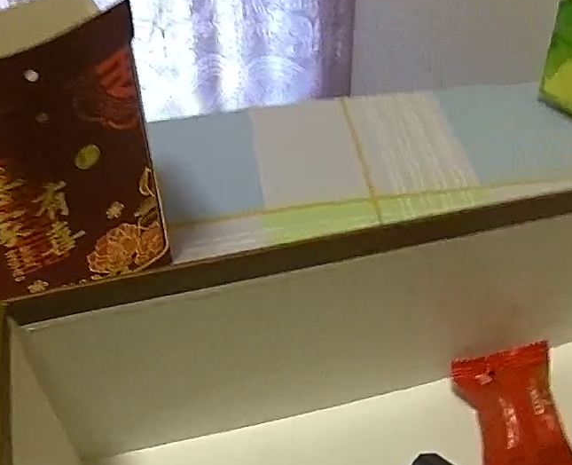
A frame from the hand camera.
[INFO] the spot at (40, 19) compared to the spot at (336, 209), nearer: spot at (40, 19)
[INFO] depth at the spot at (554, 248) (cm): 26.6
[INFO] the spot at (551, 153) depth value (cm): 46.3
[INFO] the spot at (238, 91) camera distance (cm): 141.1
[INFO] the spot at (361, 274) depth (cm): 24.2
